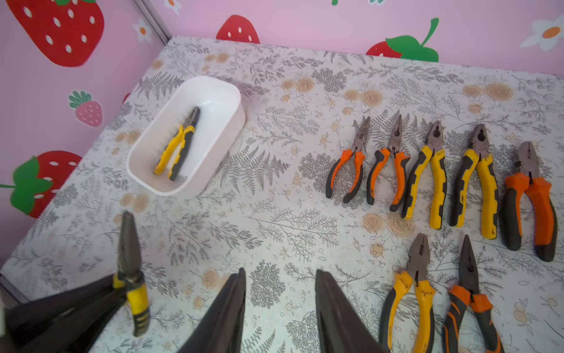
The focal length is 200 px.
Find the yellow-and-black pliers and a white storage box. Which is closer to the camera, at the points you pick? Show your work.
Yellow-and-black pliers: pixel (478, 158), depth: about 31.1 cm
White storage box: pixel (204, 92), depth: about 47.0 cm
Compare the depths: 31.1 < 47.0
Closer to the camera: yellow-and-black pliers
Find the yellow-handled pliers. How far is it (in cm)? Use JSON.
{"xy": [420, 254], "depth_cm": 27.7}
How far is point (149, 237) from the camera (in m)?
0.389
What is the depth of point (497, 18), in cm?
34.8
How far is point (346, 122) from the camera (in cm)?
40.2
